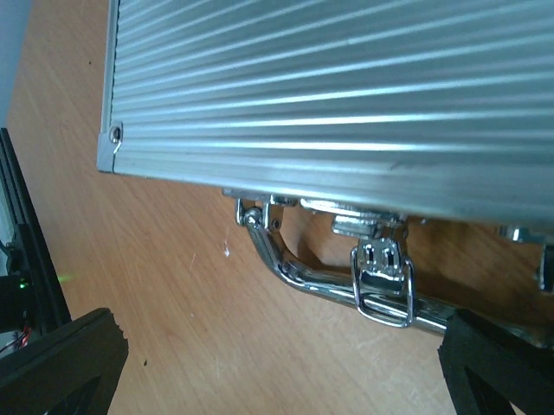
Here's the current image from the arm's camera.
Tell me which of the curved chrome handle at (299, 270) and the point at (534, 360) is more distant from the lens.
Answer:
The curved chrome handle at (299, 270)
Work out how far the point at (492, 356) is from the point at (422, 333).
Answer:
44 mm
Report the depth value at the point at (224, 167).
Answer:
87 mm
